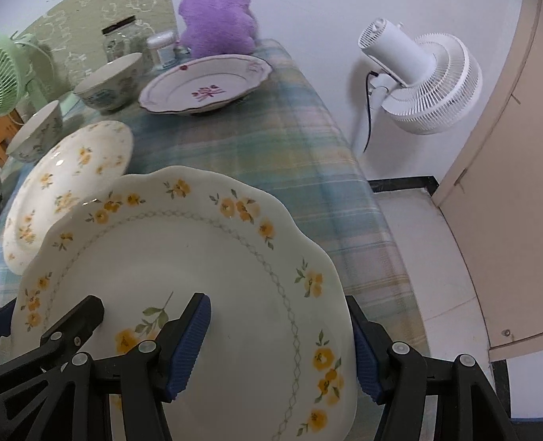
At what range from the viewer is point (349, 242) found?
0.569 ft

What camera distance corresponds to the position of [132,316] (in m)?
0.12

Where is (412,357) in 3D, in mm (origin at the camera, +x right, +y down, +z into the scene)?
(49, 46, 64)

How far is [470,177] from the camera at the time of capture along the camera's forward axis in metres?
0.80

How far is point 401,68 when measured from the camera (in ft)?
1.26

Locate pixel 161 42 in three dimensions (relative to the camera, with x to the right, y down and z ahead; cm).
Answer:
(-20.9, -34.6, 34.0)

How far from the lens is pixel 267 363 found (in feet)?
0.34

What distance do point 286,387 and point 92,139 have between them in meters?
0.32

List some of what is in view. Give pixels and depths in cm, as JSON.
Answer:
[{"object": "scalloped plate", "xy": [194, 250], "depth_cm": 13.7}, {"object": "large round yellow-flowered plate", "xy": [72, 179], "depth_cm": 22.2}, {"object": "pink-flowered plate", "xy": [206, 88], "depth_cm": 30.4}, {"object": "white fan", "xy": [420, 80], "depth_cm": 38.7}]

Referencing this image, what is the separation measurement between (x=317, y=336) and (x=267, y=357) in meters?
0.03

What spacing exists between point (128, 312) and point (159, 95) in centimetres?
29.0

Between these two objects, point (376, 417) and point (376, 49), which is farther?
point (376, 49)

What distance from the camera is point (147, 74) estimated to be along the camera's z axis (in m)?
0.39

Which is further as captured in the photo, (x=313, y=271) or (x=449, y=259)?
(x=449, y=259)

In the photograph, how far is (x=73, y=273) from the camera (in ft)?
0.41

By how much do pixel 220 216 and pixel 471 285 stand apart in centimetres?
122.5

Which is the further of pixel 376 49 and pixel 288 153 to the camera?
pixel 376 49

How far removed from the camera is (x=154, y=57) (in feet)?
1.20
